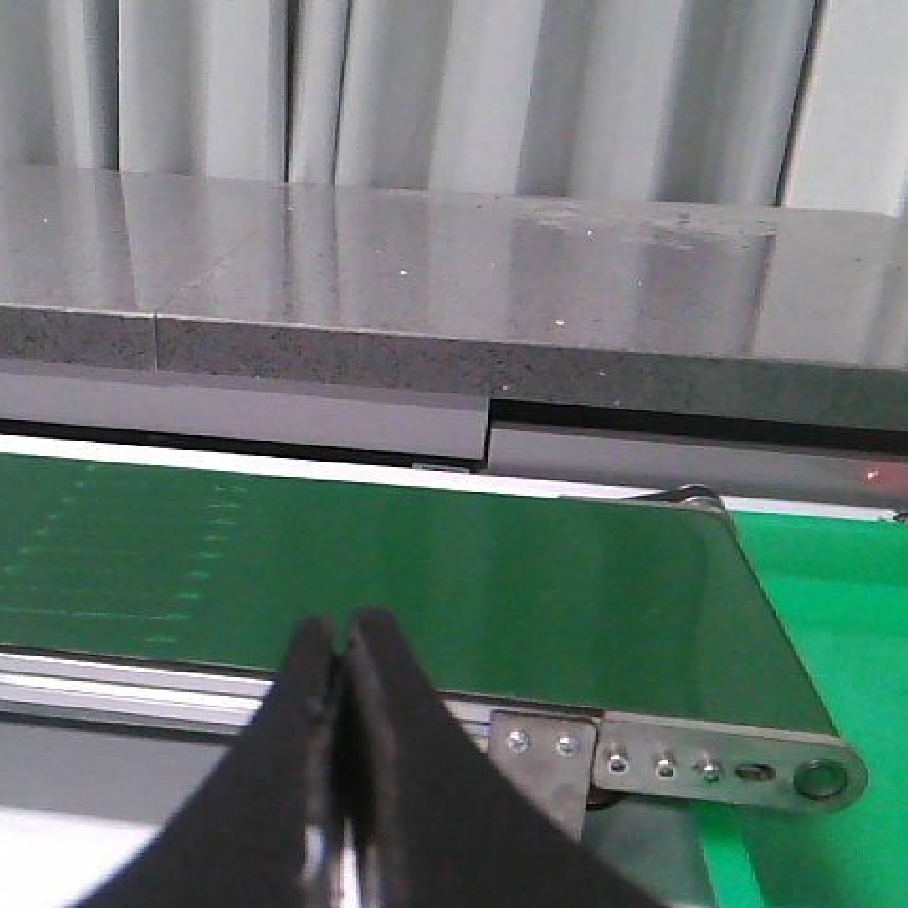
Prompt: From the wrist camera, does the bolted bracket show up left or right of the gripper?
Response: right

Prompt: How much approach distance remains between the fingertips and the bolted bracket in millimeters? No need to be exact.
Response: 152

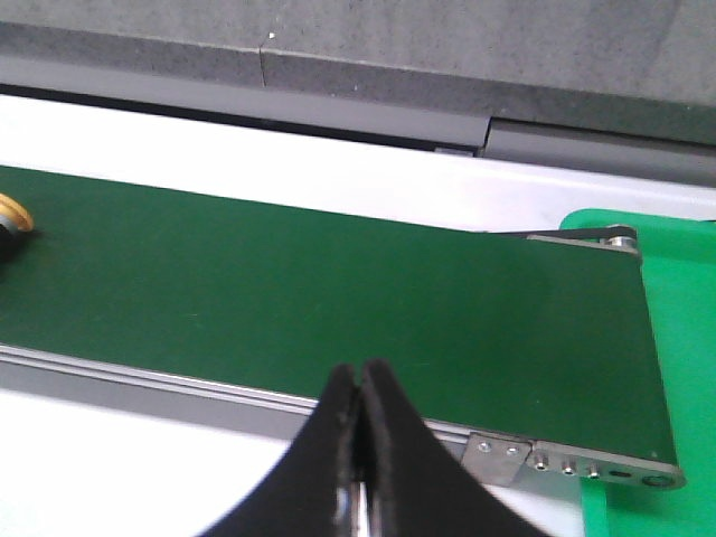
Prompt: From the wrist camera, does the green tray seen at [677, 246] show up left or right of the gripper?
Response: right

Prompt: How much approach distance remains between the fingertips and the green tray seen at [677, 246] in millimeters? No need to be exact.
Response: 342

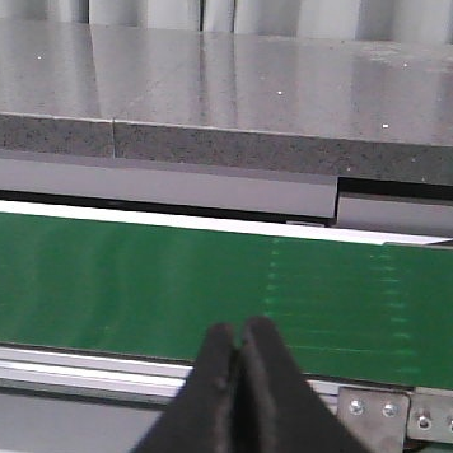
Prompt: From the wrist camera, does the bolted bracket show up left or right of the gripper?
Response: right

Prompt: How much approach distance remains between the fingertips and the bolted bracket in millimeters? No need to be exact.
Response: 153

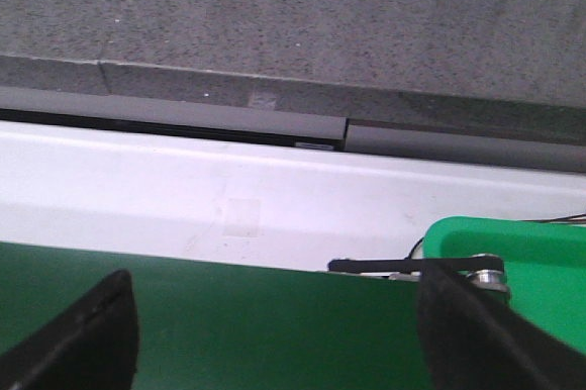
Prompt: From the wrist camera, does the green tray seen at [552, 259] show up left or right of the gripper?
Response: right

Prompt: How much approach distance remains between the fingertips and the green tray seen at [552, 259] in millimeters? No need to be exact.
Response: 262

